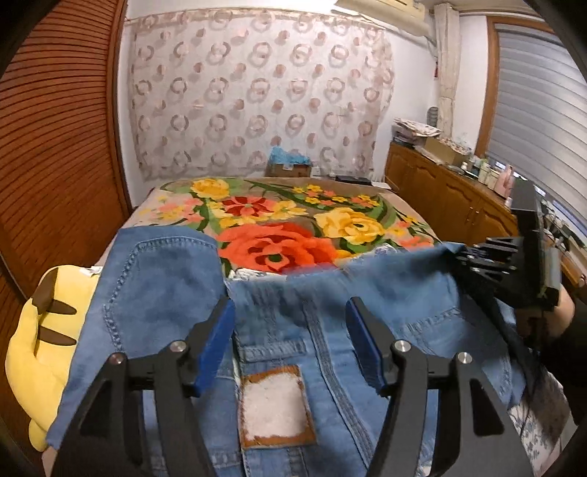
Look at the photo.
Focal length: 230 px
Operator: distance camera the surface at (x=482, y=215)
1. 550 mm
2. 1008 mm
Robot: 2
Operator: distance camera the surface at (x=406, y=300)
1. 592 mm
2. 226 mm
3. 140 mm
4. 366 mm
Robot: 2
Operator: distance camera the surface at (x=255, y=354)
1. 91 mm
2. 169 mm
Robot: 2
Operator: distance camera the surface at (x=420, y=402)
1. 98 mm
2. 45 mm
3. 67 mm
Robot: 2
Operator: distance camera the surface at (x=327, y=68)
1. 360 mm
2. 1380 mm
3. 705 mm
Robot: 2
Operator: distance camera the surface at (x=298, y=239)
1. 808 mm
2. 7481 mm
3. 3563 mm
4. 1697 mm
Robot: 1
